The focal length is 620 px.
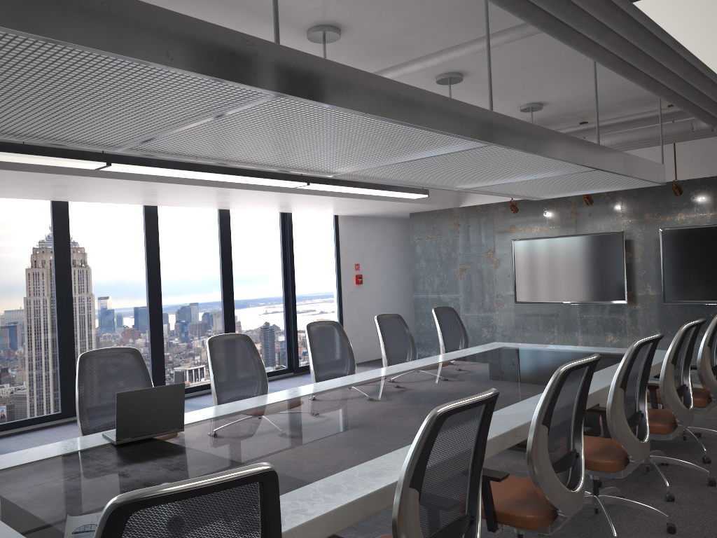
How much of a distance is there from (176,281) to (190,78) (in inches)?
253

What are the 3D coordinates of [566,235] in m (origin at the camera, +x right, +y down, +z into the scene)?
(2.88, -0.46, 8.62)

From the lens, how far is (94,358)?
3980mm

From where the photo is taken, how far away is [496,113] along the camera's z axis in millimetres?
3640

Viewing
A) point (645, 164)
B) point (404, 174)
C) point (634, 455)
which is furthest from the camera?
point (645, 164)

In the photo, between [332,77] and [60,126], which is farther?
[60,126]

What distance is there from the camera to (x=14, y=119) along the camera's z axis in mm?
2668

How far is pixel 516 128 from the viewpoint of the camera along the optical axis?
381 centimetres

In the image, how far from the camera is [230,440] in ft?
10.6

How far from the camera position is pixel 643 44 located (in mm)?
3510

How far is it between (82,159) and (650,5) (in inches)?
147

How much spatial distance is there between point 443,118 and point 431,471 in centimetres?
183

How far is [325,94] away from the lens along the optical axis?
2583 millimetres

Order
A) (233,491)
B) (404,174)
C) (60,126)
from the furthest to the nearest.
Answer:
(404,174), (60,126), (233,491)

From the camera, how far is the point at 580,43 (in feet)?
11.4

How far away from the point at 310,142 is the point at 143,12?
1504mm

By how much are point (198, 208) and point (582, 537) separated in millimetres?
6590

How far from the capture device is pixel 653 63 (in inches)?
155

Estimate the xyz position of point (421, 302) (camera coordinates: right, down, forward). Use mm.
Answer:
(1069, 561, 10478)

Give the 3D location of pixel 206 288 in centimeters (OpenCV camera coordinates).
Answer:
(-212, 28, 867)

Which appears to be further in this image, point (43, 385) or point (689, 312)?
point (689, 312)

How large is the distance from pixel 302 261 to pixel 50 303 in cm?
391

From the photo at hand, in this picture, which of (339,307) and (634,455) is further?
(339,307)
